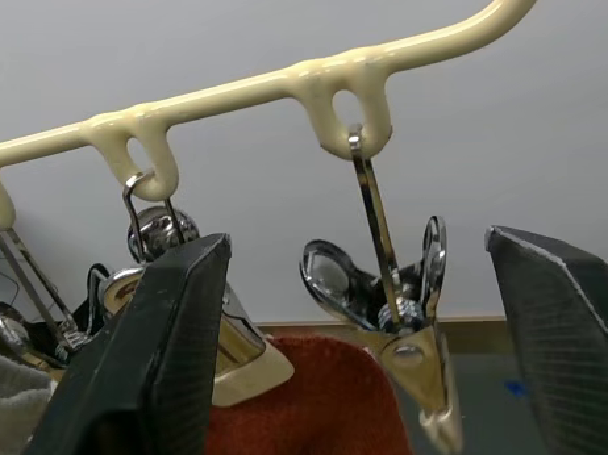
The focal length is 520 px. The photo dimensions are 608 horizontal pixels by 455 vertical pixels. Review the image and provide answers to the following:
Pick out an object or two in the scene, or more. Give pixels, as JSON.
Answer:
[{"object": "end clip", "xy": [402, 300]}]

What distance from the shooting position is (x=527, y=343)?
91mm

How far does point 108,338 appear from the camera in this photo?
70 mm

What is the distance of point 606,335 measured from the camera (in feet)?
0.21

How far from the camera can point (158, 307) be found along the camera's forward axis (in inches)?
2.89

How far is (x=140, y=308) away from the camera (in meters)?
0.07
